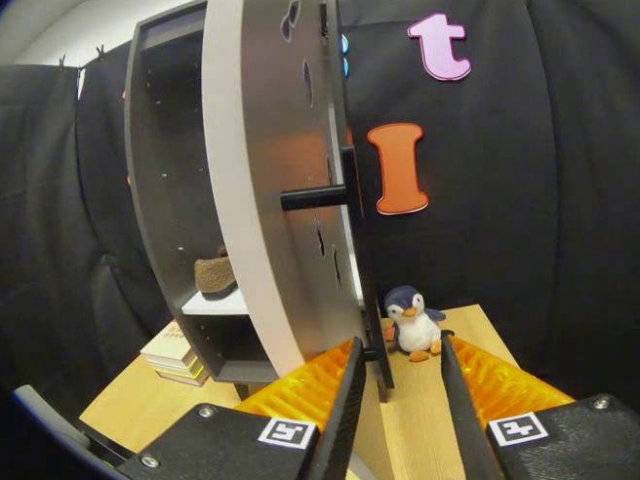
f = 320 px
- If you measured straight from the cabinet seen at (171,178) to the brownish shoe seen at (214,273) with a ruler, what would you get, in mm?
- Around 232 millimeters.
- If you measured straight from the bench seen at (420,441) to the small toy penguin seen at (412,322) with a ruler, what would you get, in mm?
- Around 336 millimeters.
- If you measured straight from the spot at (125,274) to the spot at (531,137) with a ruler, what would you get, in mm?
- Around 1515 millimeters.
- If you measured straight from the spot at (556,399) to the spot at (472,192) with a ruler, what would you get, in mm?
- Around 904 millimeters.
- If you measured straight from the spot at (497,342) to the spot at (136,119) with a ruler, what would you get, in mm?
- Around 959 millimeters.
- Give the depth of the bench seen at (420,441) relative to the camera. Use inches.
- Approximately 17.9 inches.
